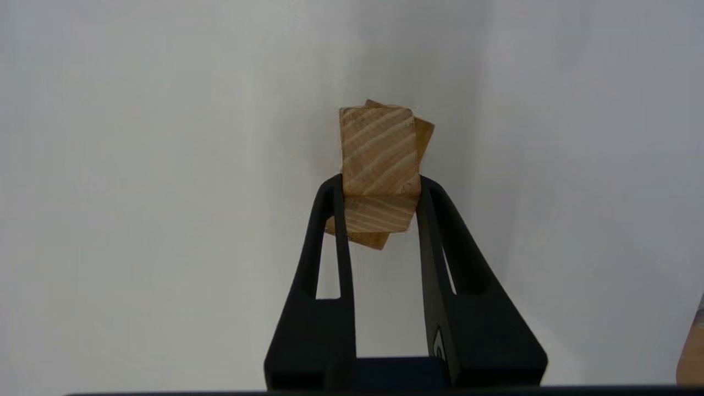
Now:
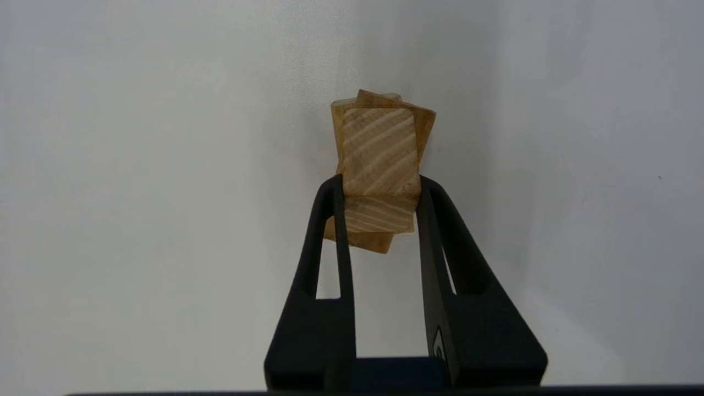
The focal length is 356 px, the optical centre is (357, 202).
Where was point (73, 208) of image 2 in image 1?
[83, 181]
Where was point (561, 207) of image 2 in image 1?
[544, 216]
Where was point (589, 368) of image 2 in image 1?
[558, 370]
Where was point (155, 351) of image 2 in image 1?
[147, 328]
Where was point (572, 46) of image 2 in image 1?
[563, 72]
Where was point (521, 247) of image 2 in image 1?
[505, 251]
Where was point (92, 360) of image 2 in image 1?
[83, 333]
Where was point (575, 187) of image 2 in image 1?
[557, 199]
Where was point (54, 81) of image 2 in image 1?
[81, 58]
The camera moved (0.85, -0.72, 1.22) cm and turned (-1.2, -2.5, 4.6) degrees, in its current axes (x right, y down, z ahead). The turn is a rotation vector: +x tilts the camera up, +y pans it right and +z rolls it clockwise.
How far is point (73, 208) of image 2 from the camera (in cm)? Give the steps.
Match in image 1: (83, 181)
Lens distortion: small
Corrected for the turn = (83, 181) rotated by (1.2, 2.5, -4.6) degrees = (106, 195)
Shift in x = 106 − 73 = 33 px
Pixels from centre = 106 − 357 = -251 px
Depth = (focal length × move right − pixels from centre × move ahead) ÷ shift = (356 × 0.85 − (-251) × 1.22) ÷ 33 = (302.6 − (-306.22)) ÷ 33 = 608.82 ÷ 33 = 18.4 cm
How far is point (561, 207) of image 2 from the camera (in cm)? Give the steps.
Match in image 1: (544, 216)
Lens distortion: small
Corrected for the turn = (544, 216) rotated by (1.2, 2.5, -4.6) degrees = (564, 193)
Shift in y = 193 − 207 = -14 px
Pixels from centre = 193 − 202 = -9 px
Depth = (focal length × move down − pixels from centre × move ahead) ÷ shift = (356 × (-0.72) − (-9) × 1.22) ÷ (-14) = (-256.32 − (-10.98)) ÷ (-14) = -245.34 ÷ (-14) = 17.5 cm
